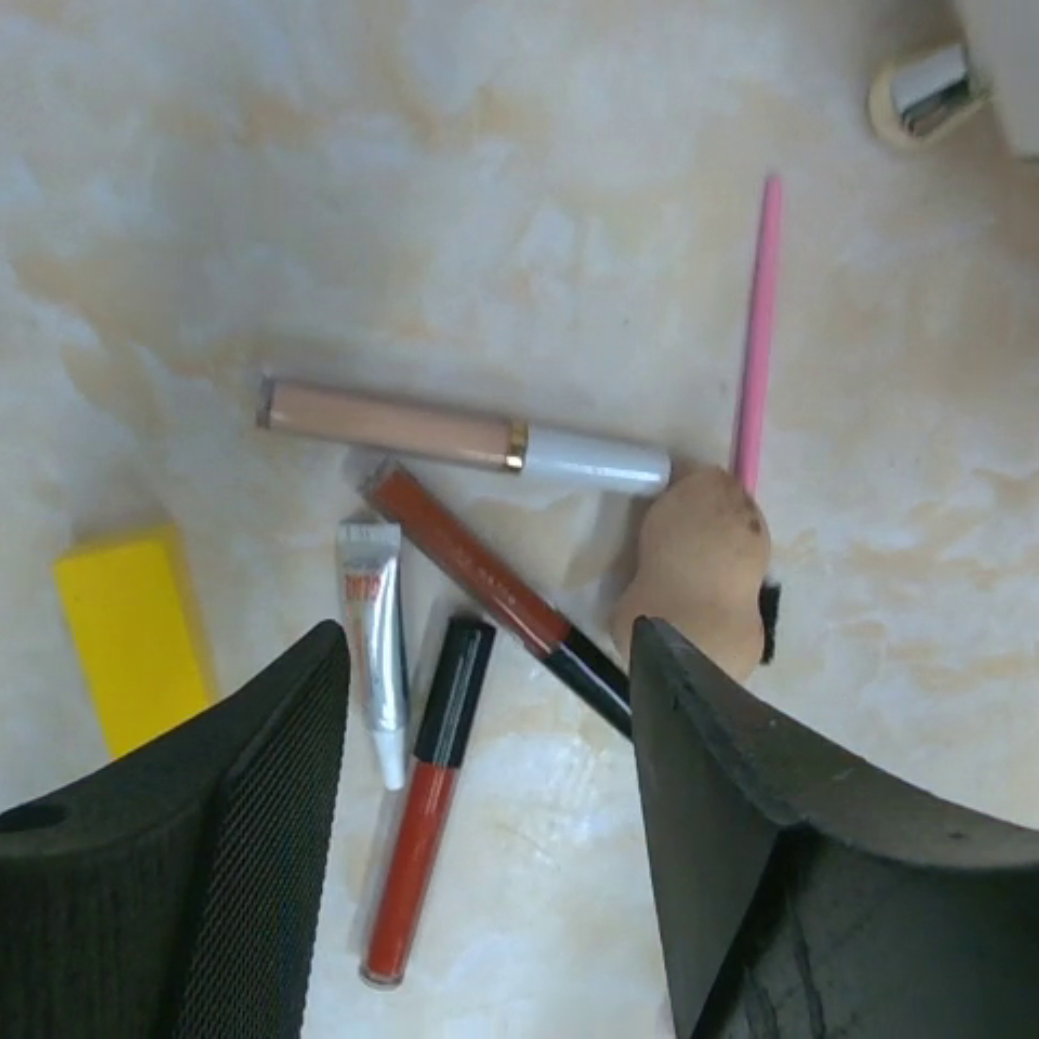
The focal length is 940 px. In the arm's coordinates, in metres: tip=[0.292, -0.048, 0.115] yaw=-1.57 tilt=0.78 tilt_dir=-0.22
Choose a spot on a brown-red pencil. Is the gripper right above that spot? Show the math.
Brown-red pencil: at (498, 596)
Spot straight below the gripper: (411, 554)
Error right in the picture ~ 0.022 m
Error up in the picture ~ -0.011 m
Picture right, in the arm's axes = (cos(yaw), sin(yaw)) = (cos(-1.57), sin(-1.57)) = (0.001, -1.000)
Picture up, in the arm's axes = (-sin(yaw), cos(yaw)) = (1.000, 0.001)
Move = error right * picture right + error up * picture up = 0.022 * (0.001, -1.000) + (-0.011) * (1.000, 0.001) = (-0.011, -0.022) m
Target = tip + move = (0.292, -0.048) + (-0.011, -0.022) = (0.281, -0.070) m
Distance to move = sqrt((-0.011)**2 + (-0.022)**2) = 0.025 m
Lined up (within 0.02 m)? 0.025 >= 0.02, so no
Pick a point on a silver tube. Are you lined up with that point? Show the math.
Silver tube: at (373, 628)
Spot straight below the gripper: (411, 554)
Error right in the picture ~ -0.010 m
Error up in the picture ~ -0.018 m
Picture right, in the arm's axes = (cos(yaw), sin(yaw)) = (cos(-1.57), sin(-1.57)) = (0.001, -1.000)
Picture up, in the arm's axes = (-sin(yaw), cos(yaw)) = (1.000, 0.001)
Move = error right * picture right + error up * picture up = -0.010 * (0.001, -1.000) + (-0.018) * (1.000, 0.001) = (-0.018, 0.010) m
Target = tip + move = (0.292, -0.048) + (-0.018, 0.010) = (0.274, -0.038) m
Distance to move = sqrt((-0.018)**2 + 0.010**2) = 0.021 m
Lined up (within 0.02 m)? 0.021 >= 0.02, so no
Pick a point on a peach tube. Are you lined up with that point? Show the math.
Peach tube: at (455, 429)
Spot straight below the gripper: (411, 554)
Error right in the picture ~ 0.010 m
Error up in the picture ~ 0.032 m
Picture right, in the arm's axes = (cos(yaw), sin(yaw)) = (cos(-1.57), sin(-1.57)) = (0.001, -1.000)
Picture up, in the arm's axes = (-sin(yaw), cos(yaw)) = (1.000, 0.001)
Move = error right * picture right + error up * picture up = 0.010 * (0.001, -1.000) + 0.032 * (1.000, 0.001) = (0.032, -0.010) m
Target = tip + move = (0.292, -0.048) + (0.032, -0.010) = (0.324, -0.058) m
Distance to move = sqrt(0.032**2 + (-0.010)**2) = 0.034 m
Lined up (within 0.02 m)? 0.034 >= 0.02, so no
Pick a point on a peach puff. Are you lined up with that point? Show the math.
Peach puff: at (700, 563)
Spot straight below the gripper: (411, 554)
Error right in the picture ~ 0.068 m
Error up in the picture ~ 0.000 m
Picture right, in the arm's axes = (cos(yaw), sin(yaw)) = (cos(-1.57), sin(-1.57)) = (0.001, -1.000)
Picture up, in the arm's axes = (-sin(yaw), cos(yaw)) = (1.000, 0.001)
Move = error right * picture right + error up * picture up = 0.068 * (0.001, -1.000) + 0.000 * (1.000, 0.001) = (0.000, -0.068) m
Target = tip + move = (0.292, -0.048) + (0.000, -0.068) = (0.292, -0.116) m
Distance to move = sqrt(0.000**2 + (-0.068)**2) = 0.068 m
Lined up (within 0.02 m)? 0.068 >= 0.02, so no
